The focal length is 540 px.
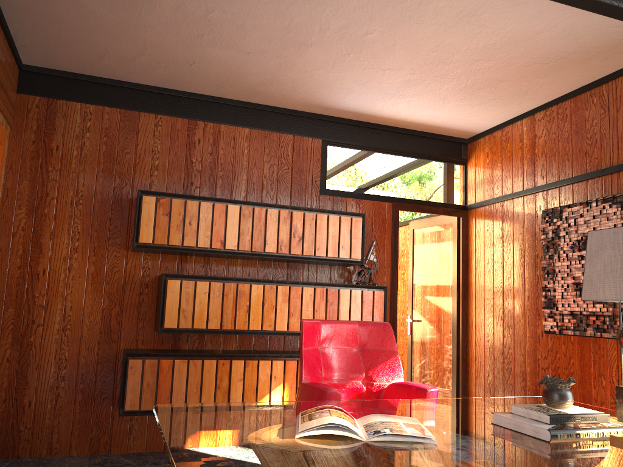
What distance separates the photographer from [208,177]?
4.03m

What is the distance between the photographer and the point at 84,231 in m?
3.70

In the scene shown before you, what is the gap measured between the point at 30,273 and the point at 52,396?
0.82 m

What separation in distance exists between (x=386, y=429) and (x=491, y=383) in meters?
2.94

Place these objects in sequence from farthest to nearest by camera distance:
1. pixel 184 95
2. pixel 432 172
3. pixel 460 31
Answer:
pixel 432 172, pixel 184 95, pixel 460 31

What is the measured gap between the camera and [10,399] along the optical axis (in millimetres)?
3432

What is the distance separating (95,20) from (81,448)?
267cm

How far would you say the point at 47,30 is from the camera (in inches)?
126

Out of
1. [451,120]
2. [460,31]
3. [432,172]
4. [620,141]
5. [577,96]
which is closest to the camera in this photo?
[460,31]

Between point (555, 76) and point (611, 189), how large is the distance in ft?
2.67

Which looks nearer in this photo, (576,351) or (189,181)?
(576,351)

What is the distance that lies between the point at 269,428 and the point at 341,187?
2902 millimetres

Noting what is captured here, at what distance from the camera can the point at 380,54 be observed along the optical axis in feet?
10.9

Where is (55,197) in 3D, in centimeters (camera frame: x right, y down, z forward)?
(-173, -25, 366)

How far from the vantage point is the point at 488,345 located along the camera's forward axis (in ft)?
14.3

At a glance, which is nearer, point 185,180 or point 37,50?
point 37,50

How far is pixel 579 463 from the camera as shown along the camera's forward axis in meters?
1.46

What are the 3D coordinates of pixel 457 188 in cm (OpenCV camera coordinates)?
(130, -40, 480)

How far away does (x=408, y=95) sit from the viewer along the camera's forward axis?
3930 millimetres

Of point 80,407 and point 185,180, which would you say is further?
point 185,180

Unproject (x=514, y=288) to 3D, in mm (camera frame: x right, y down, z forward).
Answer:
(1555, 422, 4135)

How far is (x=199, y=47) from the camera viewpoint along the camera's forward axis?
131 inches

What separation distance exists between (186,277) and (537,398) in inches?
87.8
